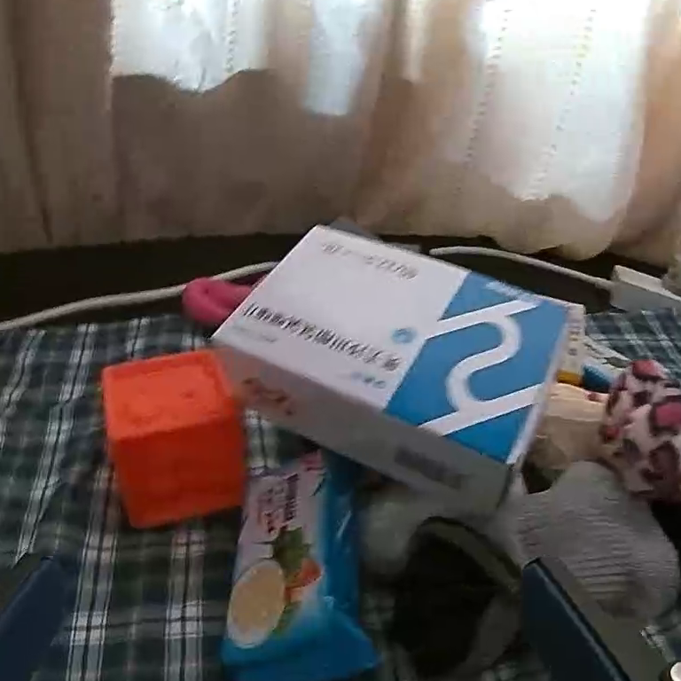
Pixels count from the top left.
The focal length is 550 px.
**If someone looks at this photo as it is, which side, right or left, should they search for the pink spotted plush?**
right

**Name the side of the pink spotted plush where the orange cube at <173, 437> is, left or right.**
left

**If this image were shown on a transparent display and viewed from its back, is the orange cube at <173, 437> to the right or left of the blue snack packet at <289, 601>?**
right

